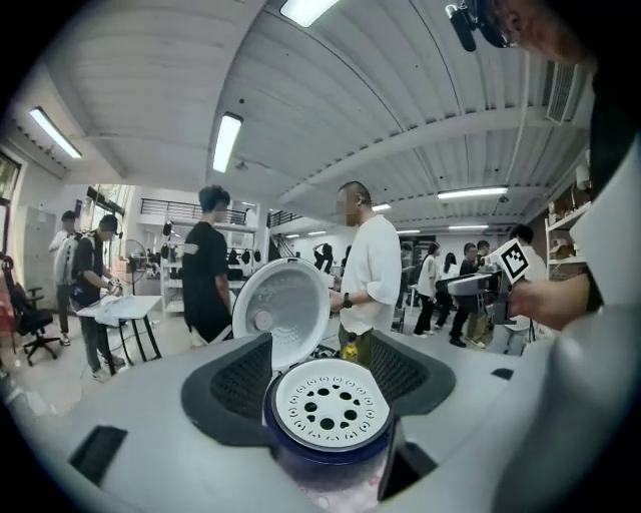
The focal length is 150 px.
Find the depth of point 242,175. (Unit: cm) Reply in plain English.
The camera's distance to point 242,175 comes out to 266 cm.

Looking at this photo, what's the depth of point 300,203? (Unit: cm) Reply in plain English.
Point 300,203 lies at roughly 412 cm from the camera.

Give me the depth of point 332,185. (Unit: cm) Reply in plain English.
The estimated depth of point 332,185 from the camera is 307 cm.

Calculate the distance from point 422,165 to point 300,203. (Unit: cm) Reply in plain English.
The estimated distance from point 300,203 to point 422,165 is 307 cm.

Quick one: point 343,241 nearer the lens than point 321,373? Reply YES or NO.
NO.

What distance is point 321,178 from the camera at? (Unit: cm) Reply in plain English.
Relative to the camera, point 321,178 sits at a depth of 262 cm.

